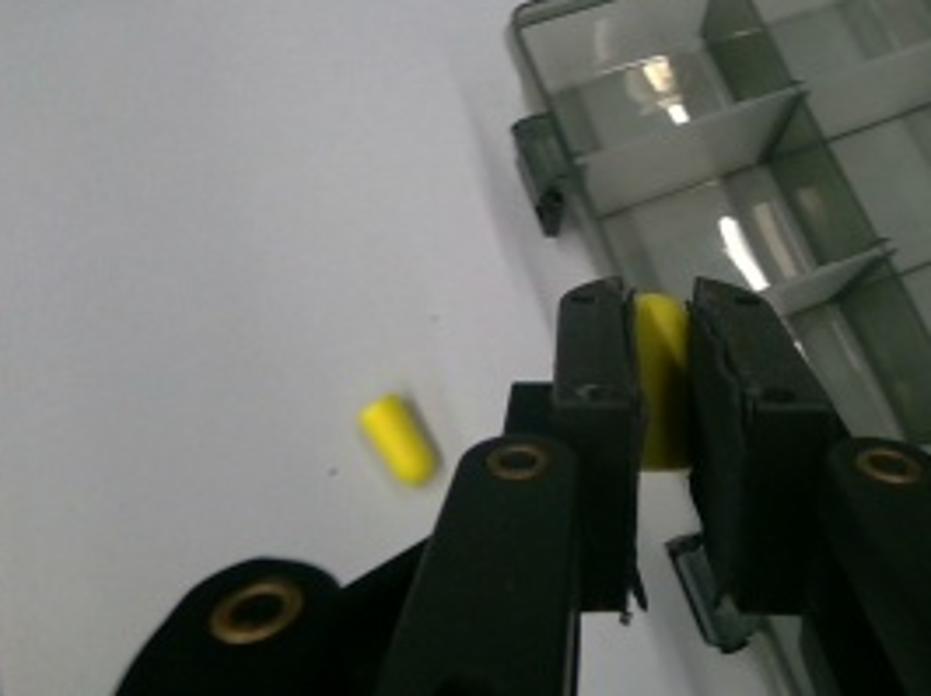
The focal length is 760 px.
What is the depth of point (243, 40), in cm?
25.2
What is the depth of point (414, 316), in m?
0.224
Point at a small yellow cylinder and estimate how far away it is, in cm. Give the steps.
Pixel: (386, 421)
Edges: (375, 404), (426, 480)
Size in pixels = sqrt((426 - 375)^2 + (480 - 404)^2) = 92 px
True size ≈ 2.4 cm
Distance from the camera = focal length * true size / size in pixels = 760 * 2.4 / 92 = 19.8 cm
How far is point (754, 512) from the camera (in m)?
0.071
